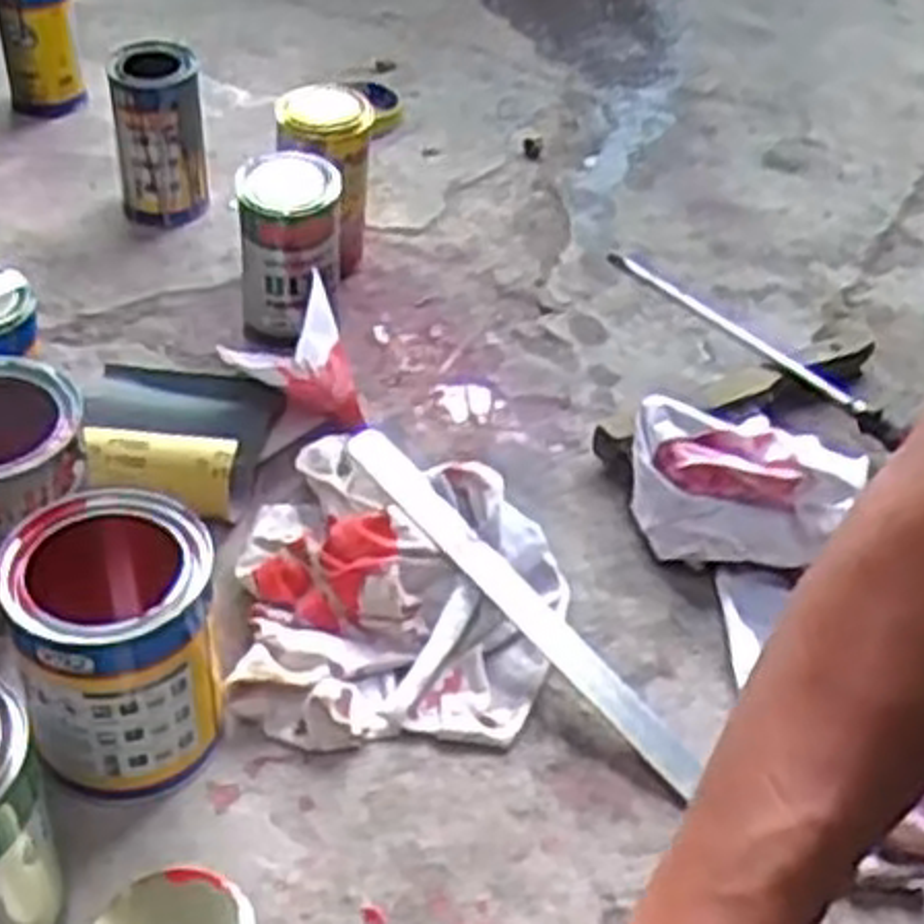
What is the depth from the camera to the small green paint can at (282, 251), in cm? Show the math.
Edges: (288, 150), (288, 350)
Real span parallel to the image plane ≈ 14.8 cm
Apparent span = 350 - 150 = 200 px
Focal length ≈ 1330 px
Depth = focal length * real span / apparent span = 1330 * 14.8 / 200 = 98.4 cm
